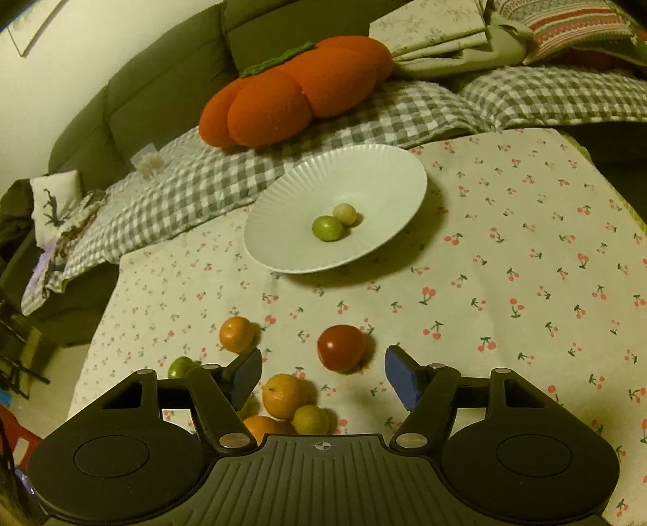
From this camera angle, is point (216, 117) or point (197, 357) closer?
point (197, 357)

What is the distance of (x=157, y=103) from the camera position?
2.632ft

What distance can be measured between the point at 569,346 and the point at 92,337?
1346 mm

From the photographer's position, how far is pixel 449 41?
0.387 meters

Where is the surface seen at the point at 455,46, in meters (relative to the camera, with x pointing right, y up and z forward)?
(0.234, 0.418, 0.382)

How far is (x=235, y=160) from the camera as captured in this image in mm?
457

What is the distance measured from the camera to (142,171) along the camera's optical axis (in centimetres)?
61.0

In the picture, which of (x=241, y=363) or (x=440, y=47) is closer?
(x=241, y=363)

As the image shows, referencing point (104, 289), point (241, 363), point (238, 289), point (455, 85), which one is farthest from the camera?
point (104, 289)

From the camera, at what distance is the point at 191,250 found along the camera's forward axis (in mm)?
450

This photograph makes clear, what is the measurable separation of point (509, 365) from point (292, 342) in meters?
0.185

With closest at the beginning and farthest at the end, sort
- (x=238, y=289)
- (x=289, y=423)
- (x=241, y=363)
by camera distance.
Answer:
(x=241, y=363)
(x=289, y=423)
(x=238, y=289)

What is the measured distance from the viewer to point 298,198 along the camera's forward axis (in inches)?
14.93

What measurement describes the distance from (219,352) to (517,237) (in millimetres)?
315

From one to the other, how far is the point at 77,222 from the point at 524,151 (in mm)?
1204

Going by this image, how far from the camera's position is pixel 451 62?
40.9 cm

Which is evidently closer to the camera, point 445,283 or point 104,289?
point 445,283

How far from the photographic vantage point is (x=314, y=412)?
199mm

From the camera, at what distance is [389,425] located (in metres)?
0.191

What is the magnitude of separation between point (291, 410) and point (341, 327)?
7.3 centimetres

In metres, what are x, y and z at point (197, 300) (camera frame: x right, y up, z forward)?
(-0.164, -0.026, 0.365)

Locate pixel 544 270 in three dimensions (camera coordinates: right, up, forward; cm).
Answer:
(18.9, 0.8, 21.0)

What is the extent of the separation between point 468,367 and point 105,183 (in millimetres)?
1339
